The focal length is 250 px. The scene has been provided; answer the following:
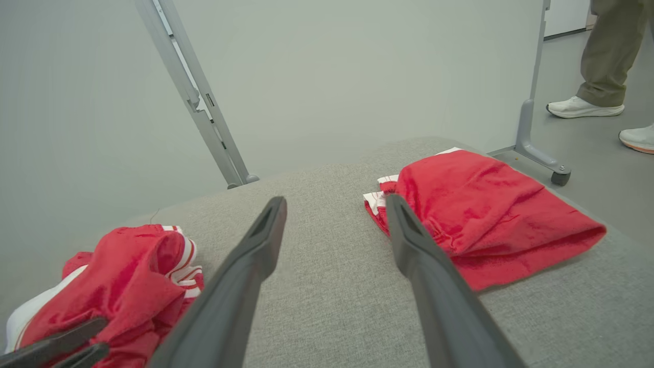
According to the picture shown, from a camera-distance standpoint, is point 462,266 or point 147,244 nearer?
point 462,266

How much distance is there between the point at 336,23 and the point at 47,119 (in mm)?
784

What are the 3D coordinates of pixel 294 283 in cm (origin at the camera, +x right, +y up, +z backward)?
(-3.1, -9.7, -24.1)

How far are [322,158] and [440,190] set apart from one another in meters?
0.576

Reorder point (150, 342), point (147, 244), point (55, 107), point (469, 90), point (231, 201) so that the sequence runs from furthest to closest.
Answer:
1. point (469, 90)
2. point (55, 107)
3. point (231, 201)
4. point (147, 244)
5. point (150, 342)

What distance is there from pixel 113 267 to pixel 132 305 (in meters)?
0.051

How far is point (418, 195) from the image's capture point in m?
0.257

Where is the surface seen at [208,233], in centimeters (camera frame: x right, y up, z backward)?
(-16.2, -6.9, -34.4)

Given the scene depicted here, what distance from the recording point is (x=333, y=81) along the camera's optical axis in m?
0.702

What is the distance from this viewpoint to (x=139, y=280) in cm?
19.6

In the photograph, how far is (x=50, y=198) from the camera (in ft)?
2.314

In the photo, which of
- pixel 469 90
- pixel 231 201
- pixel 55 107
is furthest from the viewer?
pixel 469 90

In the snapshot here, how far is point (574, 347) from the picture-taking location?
0.502ft

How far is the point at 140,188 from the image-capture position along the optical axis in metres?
0.741

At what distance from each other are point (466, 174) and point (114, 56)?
2.570ft

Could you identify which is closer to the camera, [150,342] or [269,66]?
[150,342]

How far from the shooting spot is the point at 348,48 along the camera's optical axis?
66.9cm

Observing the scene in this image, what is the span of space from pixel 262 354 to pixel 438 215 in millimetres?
185

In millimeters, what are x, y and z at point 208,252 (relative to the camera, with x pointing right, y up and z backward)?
(-144, -85, -308)

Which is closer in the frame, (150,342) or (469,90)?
(150,342)

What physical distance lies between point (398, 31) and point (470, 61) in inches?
9.70

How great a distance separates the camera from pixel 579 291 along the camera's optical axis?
18.0 centimetres

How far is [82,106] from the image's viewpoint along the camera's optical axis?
2.014 feet
